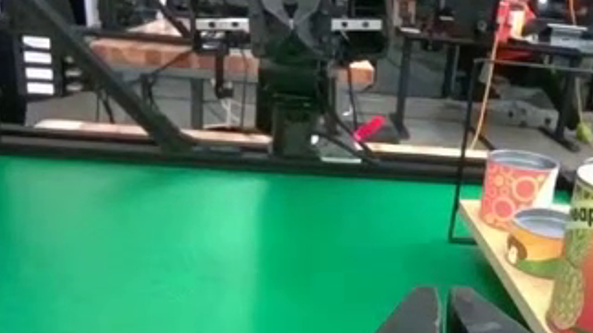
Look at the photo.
Operator: What is the distance between the camera and the point at (436,52) in feet?
Robot: 15.8
Operator: What is the distance between the camera and the point at (387,242) in feet?
Robot: 1.9
Operator: What is the distance between the camera and the point at (275,225) in feet?
Robot: 1.9
